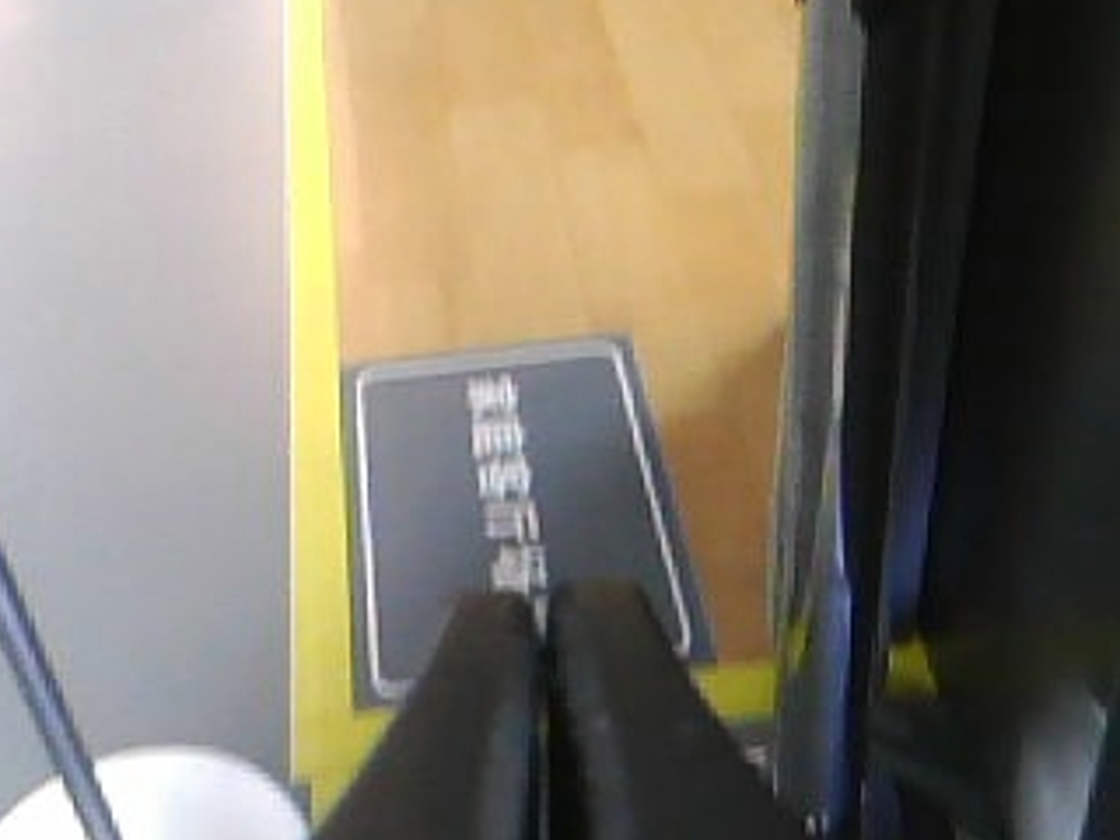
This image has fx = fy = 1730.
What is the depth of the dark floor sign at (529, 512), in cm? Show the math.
True size ≈ 29.8 cm
Opposite edges: (355, 535), (671, 494)
Size in pixels = √((671 - 355)² + (535 - 494)²) = 319 px
Depth = focal length · true size / size in pixels = 1730 · 29.8 / 319 = 161.6 cm
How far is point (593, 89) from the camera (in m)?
2.23
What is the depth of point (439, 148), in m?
2.13
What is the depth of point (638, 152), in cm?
210.5
